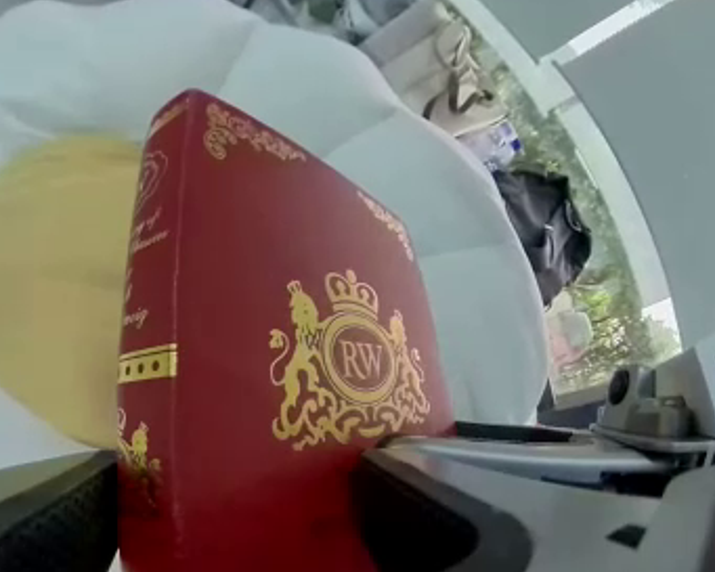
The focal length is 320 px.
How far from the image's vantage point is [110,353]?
0.664 feet

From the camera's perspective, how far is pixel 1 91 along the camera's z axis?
0.167 metres

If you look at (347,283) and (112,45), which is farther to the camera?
(112,45)

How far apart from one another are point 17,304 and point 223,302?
24.8 cm

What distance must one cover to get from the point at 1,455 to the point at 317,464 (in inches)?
9.79

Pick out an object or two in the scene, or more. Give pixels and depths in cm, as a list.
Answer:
- book (267, 480): 6.5 cm

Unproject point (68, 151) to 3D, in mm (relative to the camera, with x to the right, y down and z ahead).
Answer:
(-300, -158, 235)

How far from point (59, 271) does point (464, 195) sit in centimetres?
47.7

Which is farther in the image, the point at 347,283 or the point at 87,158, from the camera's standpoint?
the point at 87,158

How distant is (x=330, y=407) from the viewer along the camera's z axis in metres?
0.091

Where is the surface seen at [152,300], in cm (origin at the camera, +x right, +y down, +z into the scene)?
(-4.7, 0.3, 6.3)

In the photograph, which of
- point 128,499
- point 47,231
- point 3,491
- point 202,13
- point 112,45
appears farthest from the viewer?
point 202,13

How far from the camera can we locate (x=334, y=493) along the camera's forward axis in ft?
0.262

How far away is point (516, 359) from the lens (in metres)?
0.381

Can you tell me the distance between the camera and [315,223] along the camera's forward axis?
111 mm

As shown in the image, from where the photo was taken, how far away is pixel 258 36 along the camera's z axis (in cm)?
38.6

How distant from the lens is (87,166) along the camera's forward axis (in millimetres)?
250

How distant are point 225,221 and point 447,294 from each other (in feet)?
1.106
